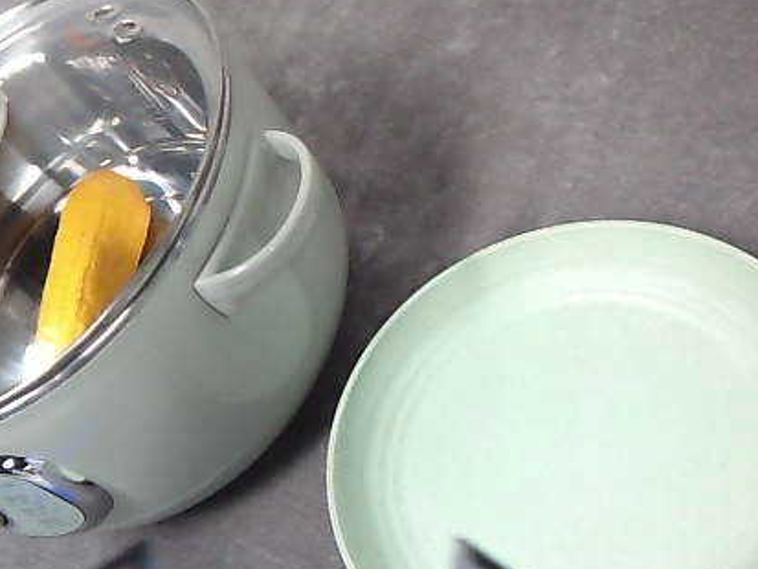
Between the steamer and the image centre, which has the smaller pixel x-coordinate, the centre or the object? The object
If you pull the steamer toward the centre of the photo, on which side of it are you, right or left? Right
